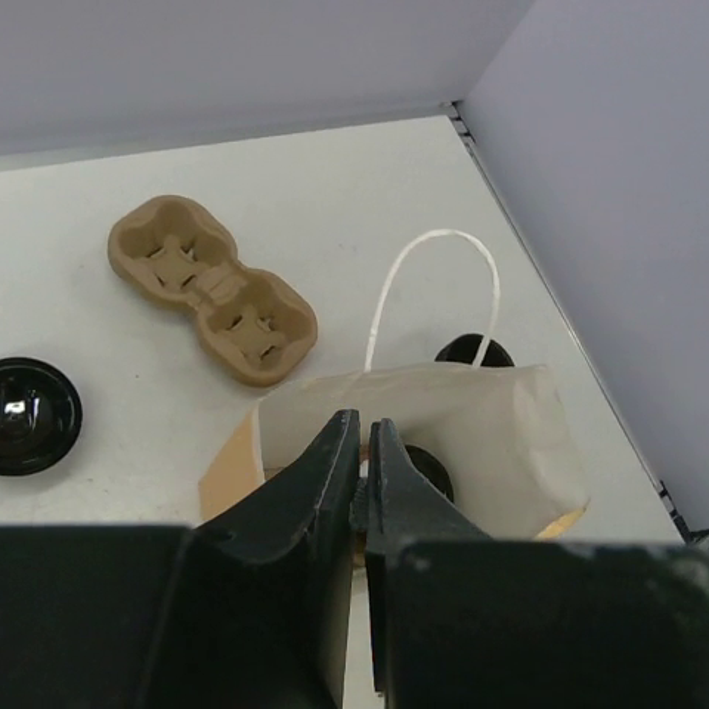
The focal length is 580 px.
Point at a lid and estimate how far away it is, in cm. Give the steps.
Position in the image: (11, 412)
Opposite edges: (8, 359), (8, 474)
Apparent size = 474 - 359 = 115 px
True size ≈ 8.6 cm
Depth = focal length · true size / apparent size = 580 · 8.6 / 115 = 43.4 cm
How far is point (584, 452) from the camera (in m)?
0.756
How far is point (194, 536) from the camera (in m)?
0.036
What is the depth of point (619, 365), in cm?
83.8
